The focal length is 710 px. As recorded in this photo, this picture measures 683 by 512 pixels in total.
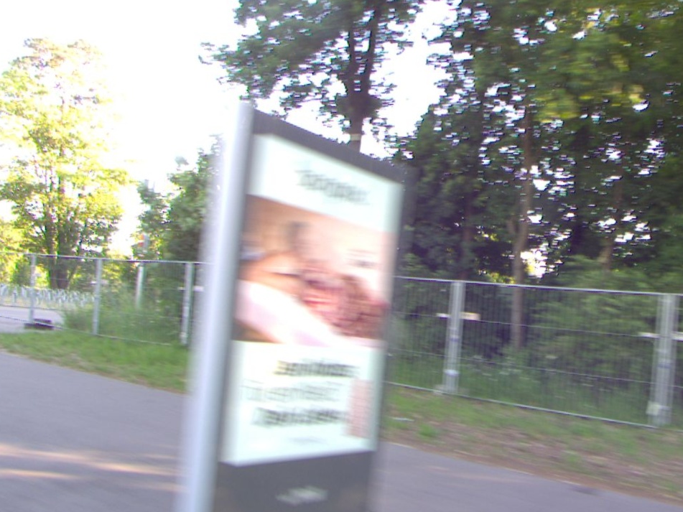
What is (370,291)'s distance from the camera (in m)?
4.63

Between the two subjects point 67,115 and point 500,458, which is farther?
point 67,115

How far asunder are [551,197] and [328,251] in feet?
44.2

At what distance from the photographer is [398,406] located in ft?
33.3

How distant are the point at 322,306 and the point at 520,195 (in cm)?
1223

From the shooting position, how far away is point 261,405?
13.1 ft

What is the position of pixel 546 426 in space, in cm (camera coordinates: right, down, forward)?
(263, 211, 875)

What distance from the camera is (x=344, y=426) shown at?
175 inches

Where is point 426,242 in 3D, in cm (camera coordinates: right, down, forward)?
(202, -32, 1686)

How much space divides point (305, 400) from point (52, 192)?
69486 millimetres

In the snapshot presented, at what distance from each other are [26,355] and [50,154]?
5669 cm

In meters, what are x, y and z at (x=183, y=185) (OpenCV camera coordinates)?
(-3.66, -1.56, 18.29)

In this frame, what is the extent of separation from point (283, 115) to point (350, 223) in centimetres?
78

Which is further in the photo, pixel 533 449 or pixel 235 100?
pixel 533 449

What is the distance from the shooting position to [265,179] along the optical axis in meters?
3.97

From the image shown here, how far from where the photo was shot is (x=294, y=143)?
4.14 meters

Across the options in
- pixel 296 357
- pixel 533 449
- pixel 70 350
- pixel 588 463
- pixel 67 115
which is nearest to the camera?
pixel 296 357

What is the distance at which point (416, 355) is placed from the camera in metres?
13.6

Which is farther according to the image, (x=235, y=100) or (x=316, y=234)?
(x=316, y=234)

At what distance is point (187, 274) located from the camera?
16.6 meters

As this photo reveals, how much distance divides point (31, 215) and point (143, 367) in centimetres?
5795

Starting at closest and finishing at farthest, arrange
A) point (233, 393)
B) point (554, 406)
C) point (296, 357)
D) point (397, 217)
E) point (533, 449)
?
point (233, 393)
point (296, 357)
point (397, 217)
point (533, 449)
point (554, 406)

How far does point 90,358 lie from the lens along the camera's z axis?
13806mm
